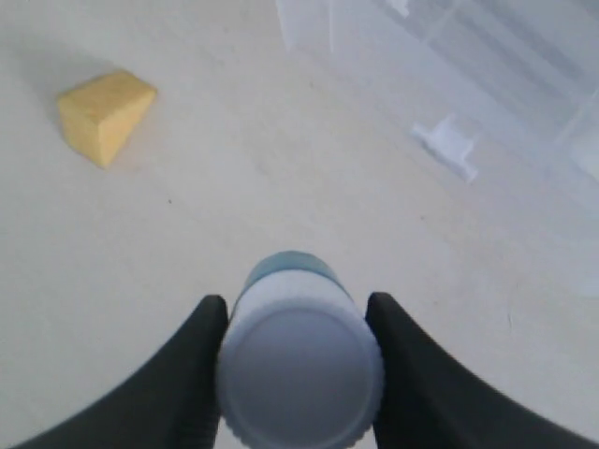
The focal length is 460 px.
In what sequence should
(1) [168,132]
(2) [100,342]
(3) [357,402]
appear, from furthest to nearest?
(1) [168,132] > (2) [100,342] > (3) [357,402]

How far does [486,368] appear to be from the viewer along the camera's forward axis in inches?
12.45

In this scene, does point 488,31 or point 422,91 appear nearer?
point 488,31

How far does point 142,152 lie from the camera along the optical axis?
1.149ft

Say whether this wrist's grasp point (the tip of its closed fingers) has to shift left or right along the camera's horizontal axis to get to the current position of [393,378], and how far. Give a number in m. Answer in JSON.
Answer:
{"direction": "right", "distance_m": 0.018}

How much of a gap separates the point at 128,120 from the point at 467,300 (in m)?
0.275

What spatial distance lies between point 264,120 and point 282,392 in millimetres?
303

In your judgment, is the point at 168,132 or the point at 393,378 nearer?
the point at 393,378

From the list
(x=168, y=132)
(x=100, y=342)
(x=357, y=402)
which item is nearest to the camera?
(x=357, y=402)

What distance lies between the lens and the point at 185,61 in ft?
1.216

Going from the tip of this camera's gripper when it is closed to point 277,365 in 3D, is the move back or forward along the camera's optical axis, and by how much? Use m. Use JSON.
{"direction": "back", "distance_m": 0.035}

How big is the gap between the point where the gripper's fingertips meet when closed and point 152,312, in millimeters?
227

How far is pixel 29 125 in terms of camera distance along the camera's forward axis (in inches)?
13.89

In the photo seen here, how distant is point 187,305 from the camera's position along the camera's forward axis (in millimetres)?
322

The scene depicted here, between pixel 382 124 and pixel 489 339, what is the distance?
6.83 inches

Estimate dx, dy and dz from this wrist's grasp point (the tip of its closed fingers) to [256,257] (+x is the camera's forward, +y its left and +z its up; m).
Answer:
(0.212, 0.029, -0.006)

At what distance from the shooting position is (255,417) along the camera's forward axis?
0.066m

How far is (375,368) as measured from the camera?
0.086 m

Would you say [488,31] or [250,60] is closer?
[488,31]

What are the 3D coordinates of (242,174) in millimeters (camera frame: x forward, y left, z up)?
(348, 42, 24)

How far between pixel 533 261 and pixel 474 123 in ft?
0.371

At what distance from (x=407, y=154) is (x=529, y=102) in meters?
0.091

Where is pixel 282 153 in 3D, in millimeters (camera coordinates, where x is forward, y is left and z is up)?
(353, 12, 40)

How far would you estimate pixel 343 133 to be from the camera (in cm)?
35.8

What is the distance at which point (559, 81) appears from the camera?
0.989 ft

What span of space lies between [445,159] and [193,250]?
0.659ft

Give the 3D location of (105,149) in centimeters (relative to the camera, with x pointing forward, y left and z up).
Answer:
(33.1, 13.7, 4.0)
